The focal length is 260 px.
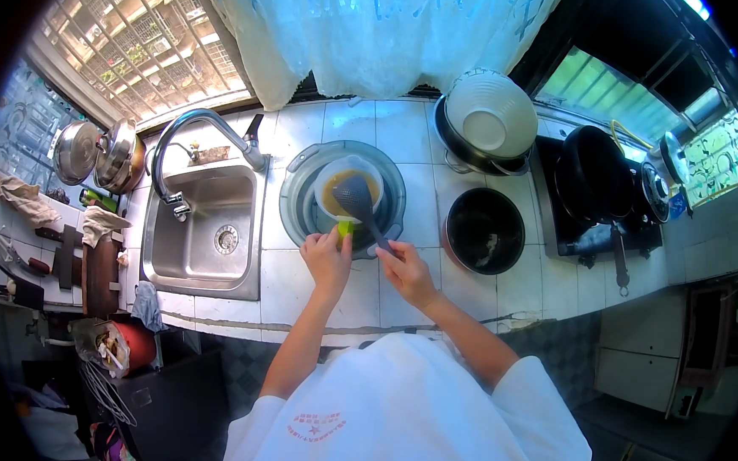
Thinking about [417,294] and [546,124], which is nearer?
[417,294]

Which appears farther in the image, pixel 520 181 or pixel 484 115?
pixel 520 181

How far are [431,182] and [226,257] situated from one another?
28.66 inches

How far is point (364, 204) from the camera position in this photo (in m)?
0.488

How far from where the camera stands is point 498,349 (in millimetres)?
379

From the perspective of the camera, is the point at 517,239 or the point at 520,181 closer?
the point at 517,239

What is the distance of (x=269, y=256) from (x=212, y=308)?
0.230 metres

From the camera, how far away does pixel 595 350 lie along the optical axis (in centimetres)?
114.3

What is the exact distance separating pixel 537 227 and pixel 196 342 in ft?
4.793

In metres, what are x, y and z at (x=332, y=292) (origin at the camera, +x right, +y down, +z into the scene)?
(-0.062, 0.104, 0.430)

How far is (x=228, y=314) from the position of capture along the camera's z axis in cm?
58.6

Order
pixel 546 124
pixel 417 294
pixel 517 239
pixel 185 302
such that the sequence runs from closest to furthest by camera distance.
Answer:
pixel 417 294
pixel 517 239
pixel 185 302
pixel 546 124

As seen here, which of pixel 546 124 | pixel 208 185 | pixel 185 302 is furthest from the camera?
pixel 208 185

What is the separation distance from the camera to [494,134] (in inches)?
18.30

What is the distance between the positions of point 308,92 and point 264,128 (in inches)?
6.81

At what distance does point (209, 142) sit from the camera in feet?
2.312

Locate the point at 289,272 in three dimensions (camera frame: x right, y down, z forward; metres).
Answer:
(-0.192, 0.100, 0.609)

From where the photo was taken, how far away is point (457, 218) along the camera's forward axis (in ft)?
2.012

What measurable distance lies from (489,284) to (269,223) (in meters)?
0.578

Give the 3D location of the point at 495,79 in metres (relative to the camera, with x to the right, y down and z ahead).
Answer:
(0.268, -0.326, 0.442)

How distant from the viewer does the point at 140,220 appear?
651 millimetres

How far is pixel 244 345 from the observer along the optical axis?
1.219 metres

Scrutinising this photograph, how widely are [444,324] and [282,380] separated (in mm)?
281
